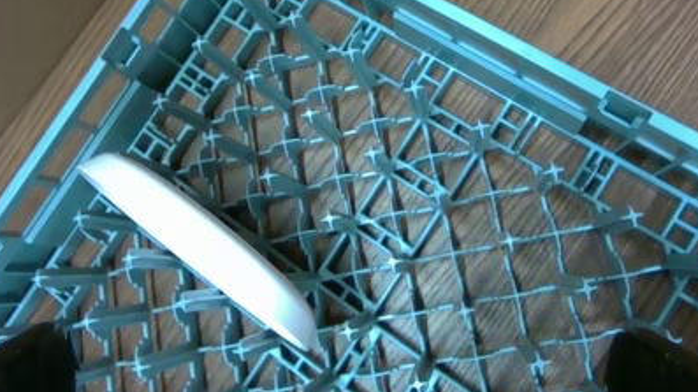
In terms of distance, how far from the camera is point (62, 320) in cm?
50.3

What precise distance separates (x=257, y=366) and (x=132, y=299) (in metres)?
0.128

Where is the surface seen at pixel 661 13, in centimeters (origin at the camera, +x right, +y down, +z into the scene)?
(24.9, -14.5, 44.4)

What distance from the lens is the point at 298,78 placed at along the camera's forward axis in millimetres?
495

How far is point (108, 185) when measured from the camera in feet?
1.130

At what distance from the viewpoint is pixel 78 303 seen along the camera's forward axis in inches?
19.91

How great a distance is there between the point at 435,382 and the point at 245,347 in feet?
0.490

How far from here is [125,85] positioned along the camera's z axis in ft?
1.585

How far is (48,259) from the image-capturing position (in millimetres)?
499

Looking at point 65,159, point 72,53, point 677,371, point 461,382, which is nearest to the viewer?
point 677,371

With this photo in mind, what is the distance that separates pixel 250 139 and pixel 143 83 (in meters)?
0.104

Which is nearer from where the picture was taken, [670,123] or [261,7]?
[670,123]

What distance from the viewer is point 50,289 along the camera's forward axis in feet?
1.652

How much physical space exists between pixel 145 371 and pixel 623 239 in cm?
37.3

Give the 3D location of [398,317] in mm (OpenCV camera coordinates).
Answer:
(38, 93, 451)

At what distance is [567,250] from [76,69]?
47.8cm

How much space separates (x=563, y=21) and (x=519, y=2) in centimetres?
3.9

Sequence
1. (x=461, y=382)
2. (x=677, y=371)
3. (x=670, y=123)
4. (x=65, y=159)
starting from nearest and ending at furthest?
(x=677, y=371)
(x=670, y=123)
(x=461, y=382)
(x=65, y=159)

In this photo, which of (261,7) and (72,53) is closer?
(261,7)

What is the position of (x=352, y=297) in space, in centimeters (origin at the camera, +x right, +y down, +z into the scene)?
(0.2, 8.0, 46.2)

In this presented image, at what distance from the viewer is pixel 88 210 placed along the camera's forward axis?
19.48 inches

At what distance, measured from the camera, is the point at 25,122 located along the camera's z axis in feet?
1.816
